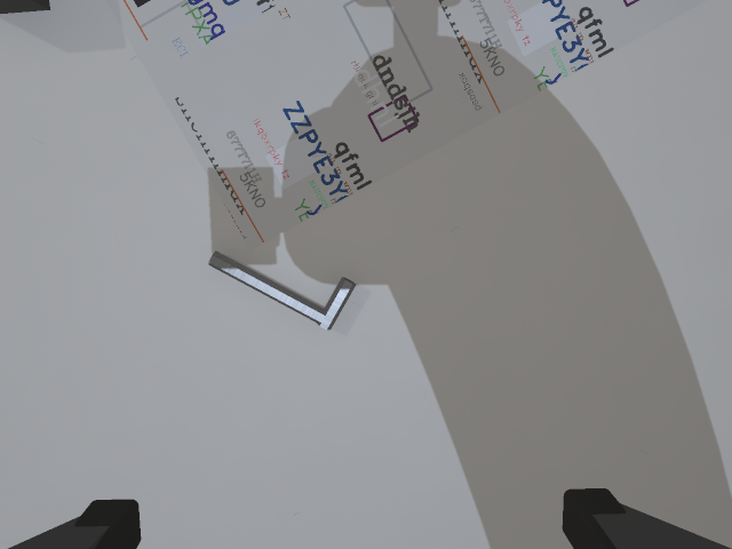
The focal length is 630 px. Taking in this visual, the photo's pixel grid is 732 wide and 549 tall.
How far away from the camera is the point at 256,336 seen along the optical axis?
0.378m

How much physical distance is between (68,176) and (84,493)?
0.637 ft

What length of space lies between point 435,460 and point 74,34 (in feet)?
1.058

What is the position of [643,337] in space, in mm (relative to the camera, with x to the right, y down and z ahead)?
(168, 38, 383)

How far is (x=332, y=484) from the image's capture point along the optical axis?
15.55 inches

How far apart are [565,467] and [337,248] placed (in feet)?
0.649

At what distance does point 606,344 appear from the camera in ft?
1.258

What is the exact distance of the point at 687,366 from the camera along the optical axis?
0.387 meters

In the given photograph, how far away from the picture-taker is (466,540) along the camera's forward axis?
0.404 metres

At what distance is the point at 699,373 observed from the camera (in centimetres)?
38.8

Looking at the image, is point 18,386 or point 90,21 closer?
point 90,21

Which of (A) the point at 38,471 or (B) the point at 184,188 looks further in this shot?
(A) the point at 38,471

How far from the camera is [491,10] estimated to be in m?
0.349

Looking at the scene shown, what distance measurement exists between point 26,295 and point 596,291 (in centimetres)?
33.6

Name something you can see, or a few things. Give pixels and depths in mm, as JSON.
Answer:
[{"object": "hex key", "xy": [285, 294], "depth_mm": 365}]

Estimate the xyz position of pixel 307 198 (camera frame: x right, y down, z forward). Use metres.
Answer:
(-0.034, -0.044, 0.364)

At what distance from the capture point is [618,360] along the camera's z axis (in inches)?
15.18
